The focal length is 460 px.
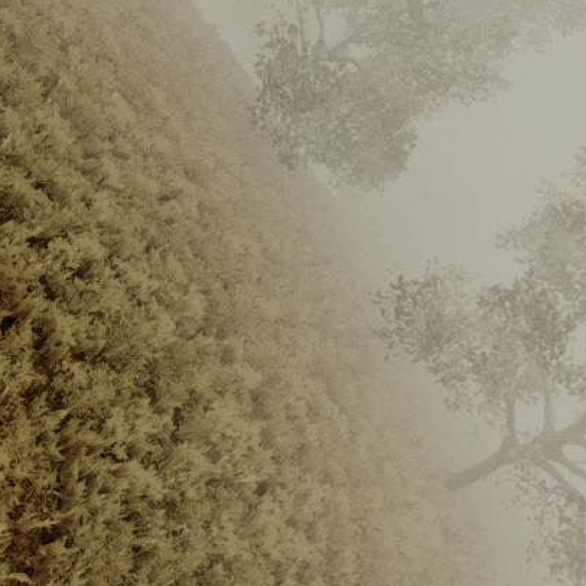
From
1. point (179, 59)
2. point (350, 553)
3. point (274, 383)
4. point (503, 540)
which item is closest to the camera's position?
point (350, 553)

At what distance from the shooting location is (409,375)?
20.6 metres

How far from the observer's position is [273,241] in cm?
1219

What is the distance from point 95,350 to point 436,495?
12.3 meters

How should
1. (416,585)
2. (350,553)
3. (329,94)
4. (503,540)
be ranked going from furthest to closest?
(503,540)
(329,94)
(416,585)
(350,553)

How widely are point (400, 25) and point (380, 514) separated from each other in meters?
14.4

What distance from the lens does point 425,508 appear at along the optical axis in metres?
12.2

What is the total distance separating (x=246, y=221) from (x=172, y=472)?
708 centimetres

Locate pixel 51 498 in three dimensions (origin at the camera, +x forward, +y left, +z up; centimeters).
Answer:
(395, 215, -182)

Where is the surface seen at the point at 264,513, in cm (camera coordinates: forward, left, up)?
(574, 38, -265)

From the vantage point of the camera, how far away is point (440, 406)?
79.0ft

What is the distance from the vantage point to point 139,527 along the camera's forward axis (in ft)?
14.1

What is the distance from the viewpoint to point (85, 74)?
7328 millimetres

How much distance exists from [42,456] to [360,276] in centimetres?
2051

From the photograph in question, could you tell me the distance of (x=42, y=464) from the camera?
3.66 m

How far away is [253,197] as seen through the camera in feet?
44.4

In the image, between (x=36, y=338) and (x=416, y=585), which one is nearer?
(x=36, y=338)

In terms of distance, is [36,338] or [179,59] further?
[179,59]

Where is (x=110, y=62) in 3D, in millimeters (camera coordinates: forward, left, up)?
(9189, 3908, 4929)

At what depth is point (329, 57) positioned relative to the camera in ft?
54.6

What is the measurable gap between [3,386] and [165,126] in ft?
26.7

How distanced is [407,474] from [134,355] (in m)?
8.95

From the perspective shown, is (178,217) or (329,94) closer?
(178,217)
